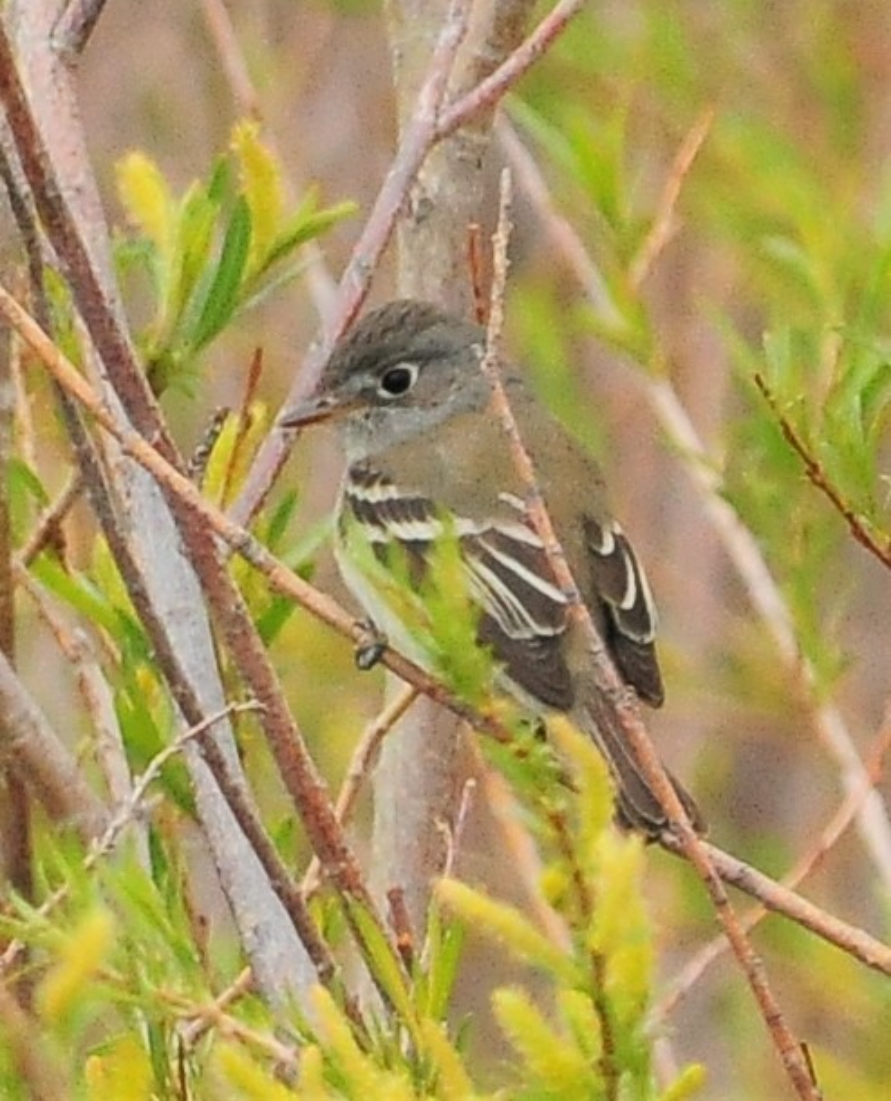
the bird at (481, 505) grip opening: 5.1 centimeters
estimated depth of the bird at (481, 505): 69.9 centimeters
